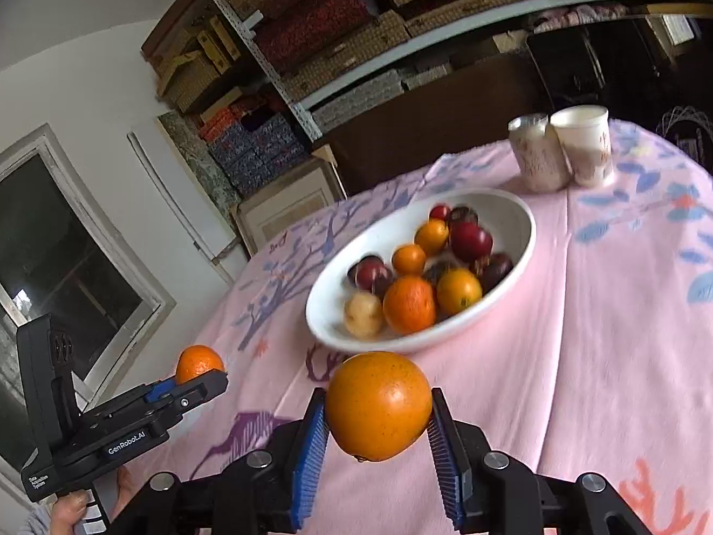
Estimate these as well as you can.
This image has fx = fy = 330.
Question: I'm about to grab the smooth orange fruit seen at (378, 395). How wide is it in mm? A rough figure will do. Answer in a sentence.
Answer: It measures about 36 millimetres.

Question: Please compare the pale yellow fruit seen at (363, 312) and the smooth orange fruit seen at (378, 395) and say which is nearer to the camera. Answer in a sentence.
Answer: That's the smooth orange fruit.

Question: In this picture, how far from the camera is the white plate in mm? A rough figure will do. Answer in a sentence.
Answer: The depth is 336 millimetres.

